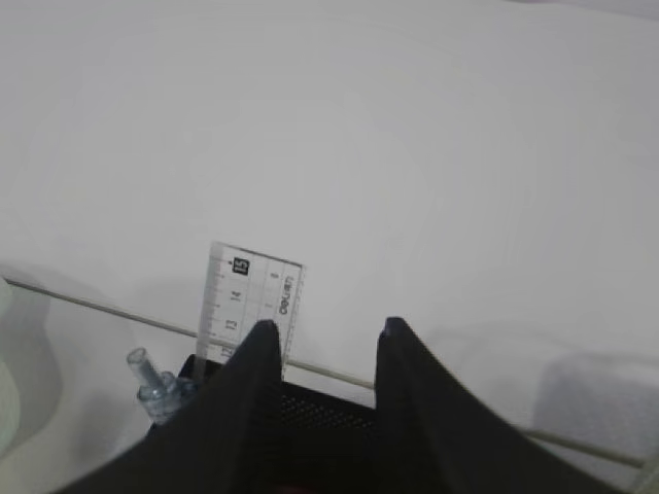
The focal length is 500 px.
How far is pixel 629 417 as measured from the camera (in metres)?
0.28

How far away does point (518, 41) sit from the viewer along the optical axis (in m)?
0.58

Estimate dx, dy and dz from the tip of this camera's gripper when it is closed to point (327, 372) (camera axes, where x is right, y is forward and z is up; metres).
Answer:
(-0.001, 0.161, -0.056)

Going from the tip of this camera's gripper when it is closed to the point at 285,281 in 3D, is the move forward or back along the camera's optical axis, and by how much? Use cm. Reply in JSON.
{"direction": "forward", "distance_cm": 2.9}

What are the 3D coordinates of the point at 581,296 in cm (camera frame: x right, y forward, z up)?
(16.4, 33.4, -4.6)

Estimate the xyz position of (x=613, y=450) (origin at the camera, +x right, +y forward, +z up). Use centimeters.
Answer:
(14.7, 26.5, -11.7)

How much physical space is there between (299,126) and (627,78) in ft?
1.20

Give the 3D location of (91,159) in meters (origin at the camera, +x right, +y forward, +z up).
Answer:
(-0.184, 0.388, 0.052)

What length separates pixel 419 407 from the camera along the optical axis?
0.264 ft

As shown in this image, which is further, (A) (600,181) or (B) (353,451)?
(A) (600,181)

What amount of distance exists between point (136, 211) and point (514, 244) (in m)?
0.27

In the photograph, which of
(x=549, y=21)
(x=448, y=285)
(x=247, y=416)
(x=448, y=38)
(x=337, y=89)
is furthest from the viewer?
(x=549, y=21)

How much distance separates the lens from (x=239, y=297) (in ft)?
0.51

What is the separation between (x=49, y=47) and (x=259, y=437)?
528 mm

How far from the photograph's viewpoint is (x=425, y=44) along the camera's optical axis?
562 mm

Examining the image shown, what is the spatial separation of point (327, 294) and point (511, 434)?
0.811 feet

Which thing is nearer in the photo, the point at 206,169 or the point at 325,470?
the point at 325,470

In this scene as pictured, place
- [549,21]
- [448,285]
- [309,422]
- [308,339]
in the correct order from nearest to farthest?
1. [309,422]
2. [308,339]
3. [448,285]
4. [549,21]

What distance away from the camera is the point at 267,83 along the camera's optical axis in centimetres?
48.2

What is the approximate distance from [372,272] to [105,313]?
0.16m

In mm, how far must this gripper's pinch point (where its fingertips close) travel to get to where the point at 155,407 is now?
55

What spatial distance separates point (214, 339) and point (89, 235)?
21.6 cm

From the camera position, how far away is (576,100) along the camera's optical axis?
504 millimetres

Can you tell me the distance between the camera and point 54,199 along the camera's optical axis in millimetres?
356

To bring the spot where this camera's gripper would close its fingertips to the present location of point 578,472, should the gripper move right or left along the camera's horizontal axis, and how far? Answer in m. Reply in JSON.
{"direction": "right", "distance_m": 0.032}

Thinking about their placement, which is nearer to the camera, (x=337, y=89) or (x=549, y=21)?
(x=337, y=89)

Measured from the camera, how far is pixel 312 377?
279 mm
